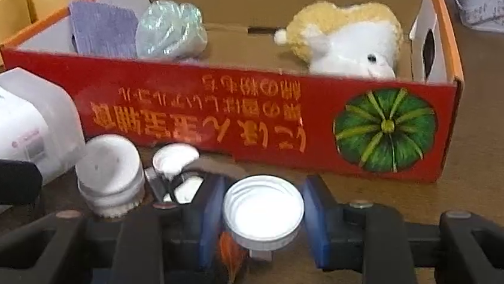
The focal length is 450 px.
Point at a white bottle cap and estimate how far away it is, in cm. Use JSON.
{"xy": [263, 211], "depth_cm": 11.8}
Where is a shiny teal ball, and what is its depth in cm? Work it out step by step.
Location: (170, 29)
Opposite edges: (136, 30), (206, 30)
Apparent size = 206 - 136 = 70 px
True size ~ 6.5 cm
Depth = focal length * true size / apparent size = 450 * 6.5 / 70 = 41.8 cm
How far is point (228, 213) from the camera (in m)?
0.118
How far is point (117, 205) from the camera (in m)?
0.241
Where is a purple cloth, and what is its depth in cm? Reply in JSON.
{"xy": [102, 26], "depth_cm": 41.4}
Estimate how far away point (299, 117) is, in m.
0.258
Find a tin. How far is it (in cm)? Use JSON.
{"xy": [503, 5], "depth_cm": 46.0}
